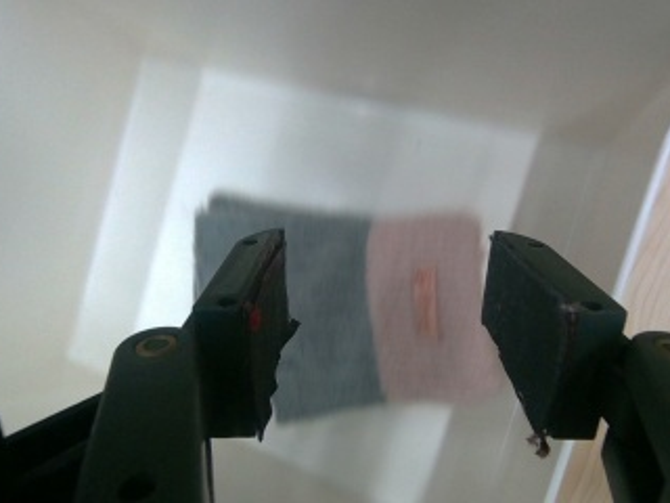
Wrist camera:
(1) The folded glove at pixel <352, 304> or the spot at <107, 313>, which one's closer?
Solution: The folded glove at pixel <352, 304>.
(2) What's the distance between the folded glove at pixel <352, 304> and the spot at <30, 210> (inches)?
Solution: Around 7.2in.
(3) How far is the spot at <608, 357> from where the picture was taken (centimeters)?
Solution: Around 7.2cm.
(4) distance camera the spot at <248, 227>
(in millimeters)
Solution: Around 263mm.
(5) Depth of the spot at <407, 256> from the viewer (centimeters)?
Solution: Around 23.3cm.
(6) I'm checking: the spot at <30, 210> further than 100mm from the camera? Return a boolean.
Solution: True
